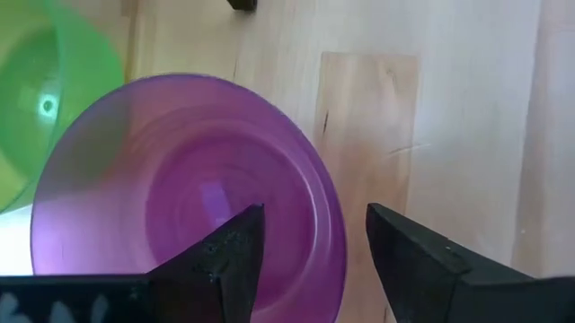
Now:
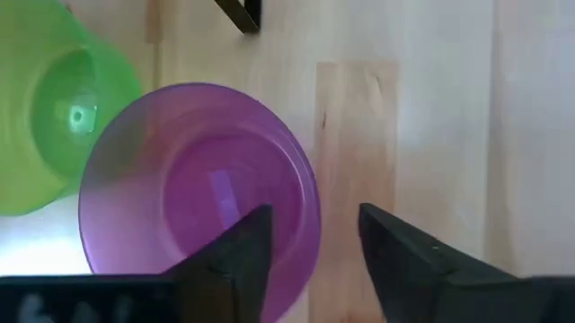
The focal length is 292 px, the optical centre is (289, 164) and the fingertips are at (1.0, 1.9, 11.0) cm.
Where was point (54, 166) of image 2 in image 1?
[15, 163]
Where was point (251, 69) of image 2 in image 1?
[241, 56]
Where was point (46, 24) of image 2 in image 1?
out of view
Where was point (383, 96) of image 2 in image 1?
[398, 94]
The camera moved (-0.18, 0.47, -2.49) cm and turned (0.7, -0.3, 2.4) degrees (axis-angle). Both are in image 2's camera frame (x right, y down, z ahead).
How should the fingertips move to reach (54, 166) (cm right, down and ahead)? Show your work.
In image 1: (15, 163)
Lens distortion: small
Corrected for the turn = (15, 163) rotated by (-0.7, 0.3, -2.4) degrees = (18, 178)
Disparity in x = 18 − 54 = -36 px
Pixels from centre = 18 − 289 = -271 px
Depth = (focal length × move right − pixels from centre × move ahead) ÷ disparity = (292 × (-0.18) − (-271) × (-2.49)) ÷ (-36) = (-52.56 − 674.79) ÷ (-36) = -727.35 ÷ (-36) = 20.2 cm
Right of the camera ≈ -16.5 cm
Down from the camera ≈ 0.1 cm
Offset = (right, down, depth) − fingertips = (-16.5, 0.1, 20.2) − (1.0, 1.9, 11.0) = (-17.5, -1.8, 9.2) cm
Is that point where the fingertips would close? no
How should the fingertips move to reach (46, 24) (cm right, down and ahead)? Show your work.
In image 1: out of view, so can't triangulate
Estimated depth ≈ 18.2 cm
Right of the camera ≈ -15.4 cm
Down from the camera ≈ -8.8 cm
Offset = (right, down, depth) − fingertips = (-15.4, -8.8, 18.2) − (1.0, 1.9, 11.0) = (-16.4, -10.7, 7.2) cm
Is that point where the fingertips would close? no
